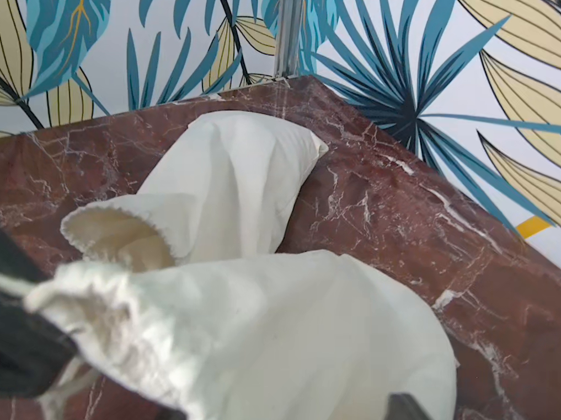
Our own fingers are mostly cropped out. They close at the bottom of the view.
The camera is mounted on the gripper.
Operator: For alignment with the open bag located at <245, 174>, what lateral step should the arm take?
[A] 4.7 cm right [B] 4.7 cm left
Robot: [B]
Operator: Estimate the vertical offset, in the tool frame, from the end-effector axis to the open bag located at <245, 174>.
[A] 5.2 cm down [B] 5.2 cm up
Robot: [A]
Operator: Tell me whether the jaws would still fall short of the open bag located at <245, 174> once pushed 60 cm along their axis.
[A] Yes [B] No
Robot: [B]
